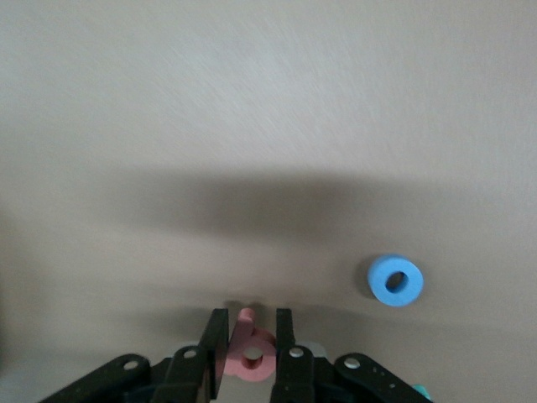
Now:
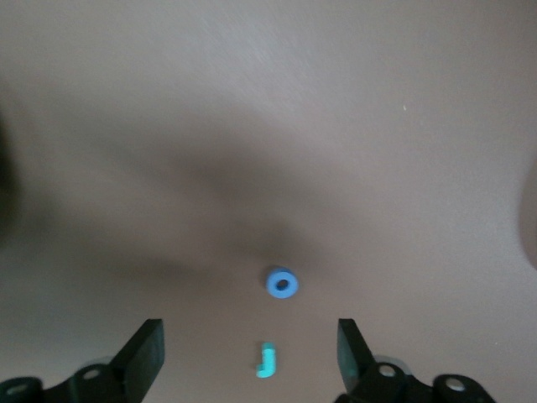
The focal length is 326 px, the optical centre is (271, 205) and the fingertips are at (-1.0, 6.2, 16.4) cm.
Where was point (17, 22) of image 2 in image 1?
out of view
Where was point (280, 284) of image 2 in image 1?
[392, 282]
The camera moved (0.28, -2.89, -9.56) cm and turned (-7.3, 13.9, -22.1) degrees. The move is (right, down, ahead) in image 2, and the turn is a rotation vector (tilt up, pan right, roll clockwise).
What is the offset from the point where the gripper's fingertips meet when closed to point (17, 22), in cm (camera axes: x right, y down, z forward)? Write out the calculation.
In image 1: out of view, so can't triangulate
Estimated depth ~ 20.3 cm
Right of the camera = (x - centre x) * depth / focal length = (17 - 271) * 20.3 / 326 = -15.8 cm
Down from the camera = (y - centre y) * depth / focal length = (22 - 205) * 20.3 / 326 = -11.4 cm
From the fingertips = (right, down, depth) - fingertips = (-15.8, -11.4, 20.3) - (-1.0, 6.2, 16.4) = (-14.8, -17.6, 3.9) cm
Between the fingers? no
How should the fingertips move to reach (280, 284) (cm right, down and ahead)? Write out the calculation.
In image 1: (392, 282)
Lens distortion: too large to triangulate
Estimated depth ~ 27.8 cm
Right of the camera = (x - centre x) * depth / focal length = (280 - 271) * 27.8 / 326 = 0.8 cm
Down from the camera = (y - centre y) * depth / focal length = (284 - 205) * 27.8 / 326 = 6.7 cm
From the fingertips = (right, down, depth) - fingertips = (0.8, 6.7, 27.8) - (-1.0, 6.2, 16.4) = (1.8, 0.5, 11.4) cm
Between the fingers? no
